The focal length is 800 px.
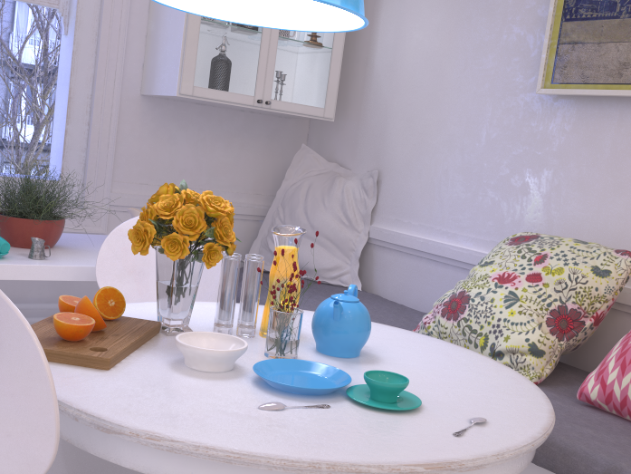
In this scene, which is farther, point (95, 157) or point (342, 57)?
point (342, 57)

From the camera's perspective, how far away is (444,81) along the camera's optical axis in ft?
11.2

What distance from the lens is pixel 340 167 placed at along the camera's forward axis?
3954 millimetres

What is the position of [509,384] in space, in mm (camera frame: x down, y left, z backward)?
(329, -432, -1783)

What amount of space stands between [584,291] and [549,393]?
359mm

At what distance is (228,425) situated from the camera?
1.30m

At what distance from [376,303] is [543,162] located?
0.92 meters

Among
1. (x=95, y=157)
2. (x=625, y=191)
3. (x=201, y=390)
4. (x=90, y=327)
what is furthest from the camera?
(x=95, y=157)

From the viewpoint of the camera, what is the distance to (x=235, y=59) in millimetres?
3490

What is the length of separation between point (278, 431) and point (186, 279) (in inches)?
24.2

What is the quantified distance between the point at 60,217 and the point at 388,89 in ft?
5.32

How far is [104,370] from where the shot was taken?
1.51 meters

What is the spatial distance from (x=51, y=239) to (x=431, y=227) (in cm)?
155

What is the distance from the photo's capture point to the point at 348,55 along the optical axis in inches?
156

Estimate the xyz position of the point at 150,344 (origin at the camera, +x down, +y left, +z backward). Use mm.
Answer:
(232, 354, -1728)

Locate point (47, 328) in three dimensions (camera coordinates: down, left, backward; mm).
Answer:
(189, 553, -1661)

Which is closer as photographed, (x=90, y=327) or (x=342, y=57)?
(x=90, y=327)

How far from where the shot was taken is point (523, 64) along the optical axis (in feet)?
10.0

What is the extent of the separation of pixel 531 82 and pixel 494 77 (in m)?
0.19

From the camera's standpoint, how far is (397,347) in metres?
2.00

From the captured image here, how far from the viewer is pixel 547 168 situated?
2.95 meters

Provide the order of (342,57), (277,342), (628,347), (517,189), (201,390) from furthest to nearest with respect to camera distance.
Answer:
(342,57), (517,189), (628,347), (277,342), (201,390)
